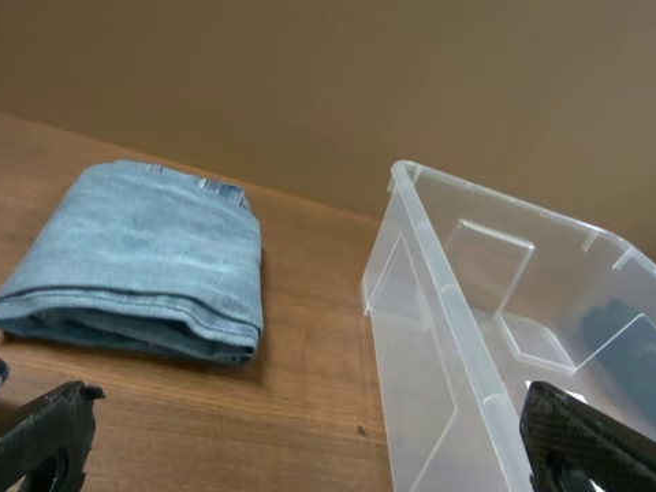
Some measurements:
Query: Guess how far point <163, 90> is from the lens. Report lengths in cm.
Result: 52.5 cm
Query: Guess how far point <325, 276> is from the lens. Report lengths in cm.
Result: 47.2 cm
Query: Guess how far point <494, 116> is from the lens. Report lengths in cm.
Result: 56.7 cm
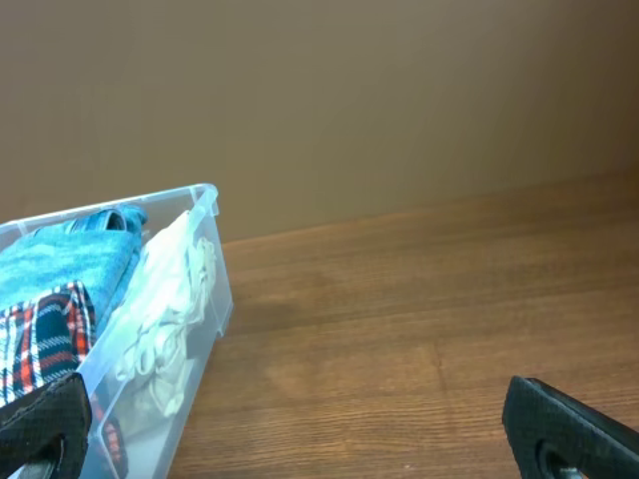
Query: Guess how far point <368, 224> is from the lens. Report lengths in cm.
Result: 60.2 cm
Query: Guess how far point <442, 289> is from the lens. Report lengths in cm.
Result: 43.5 cm
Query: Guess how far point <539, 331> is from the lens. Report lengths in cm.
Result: 35.7 cm
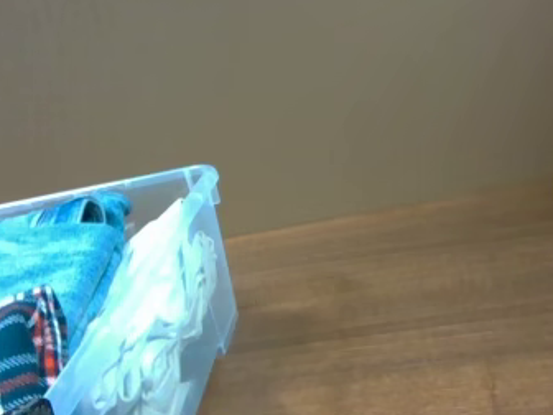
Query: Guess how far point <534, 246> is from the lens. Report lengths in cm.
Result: 46.4 cm
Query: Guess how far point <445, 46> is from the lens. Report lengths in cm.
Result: 52.8 cm
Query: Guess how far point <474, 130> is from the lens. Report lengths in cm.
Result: 56.5 cm
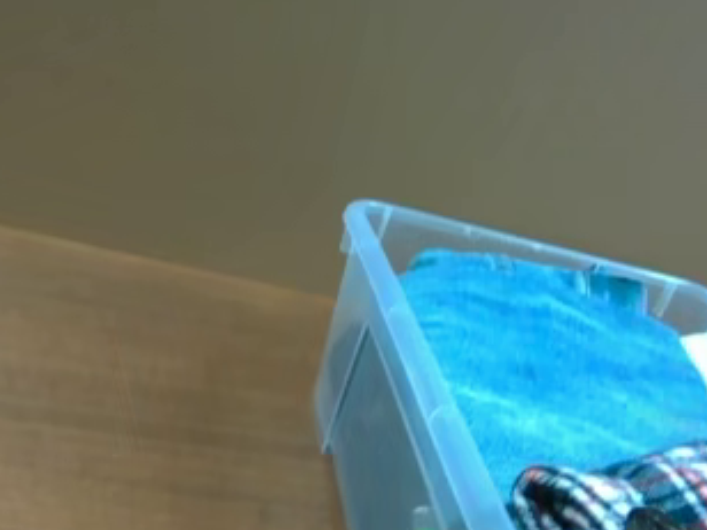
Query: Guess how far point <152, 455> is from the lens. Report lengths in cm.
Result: 39.7 cm
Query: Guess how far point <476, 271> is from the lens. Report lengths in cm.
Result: 44.1 cm
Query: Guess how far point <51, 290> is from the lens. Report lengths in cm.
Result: 51.7 cm
